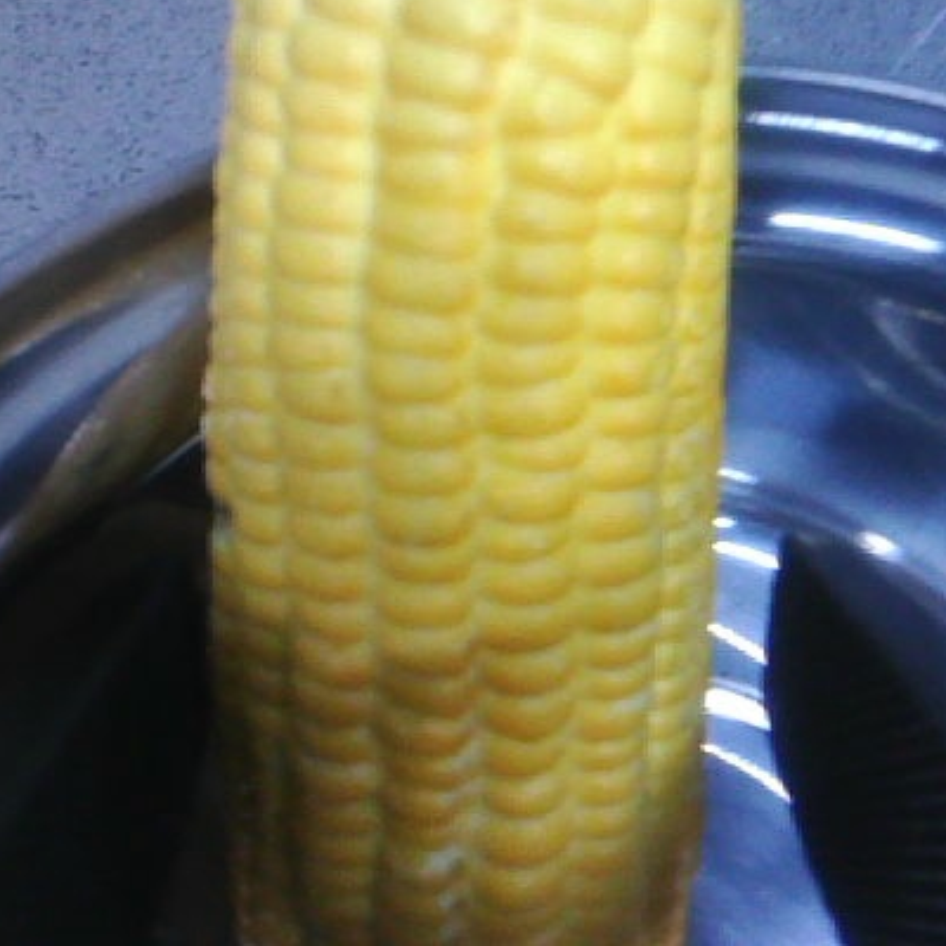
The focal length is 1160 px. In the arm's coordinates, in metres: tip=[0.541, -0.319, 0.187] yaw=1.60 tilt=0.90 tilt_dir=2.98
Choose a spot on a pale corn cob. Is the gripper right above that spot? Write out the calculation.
Pale corn cob: pixel (474, 178)
Where the gripper would land: (482, 619)
Offset right in the picture ≈ -0.014 m
Offset up in the picture ≈ 0.018 m
Picture right, in the arm's axes = (cos(yaw), sin(yaw)) = (cos(1.60), sin(1.60)) = (-0.029, 1.000)
Picture up, in the arm's axes = (-sin(yaw), cos(yaw)) = (-1.000, -0.029)
Move = offset right · picture right + offset up · picture up = -0.014 · (-0.029, 1.000) + 0.018 · (-1.000, -0.029) = (-0.018, -0.015) m
Goal = tip + move = (0.541, -0.319) + (-0.018, -0.015) = (0.523, -0.334) m
Length of the move = √((-0.018)² + (-0.015)²) = 0.023 m
Lined up (within 0.02 m)? 0.023 ≥ 0.02, so no
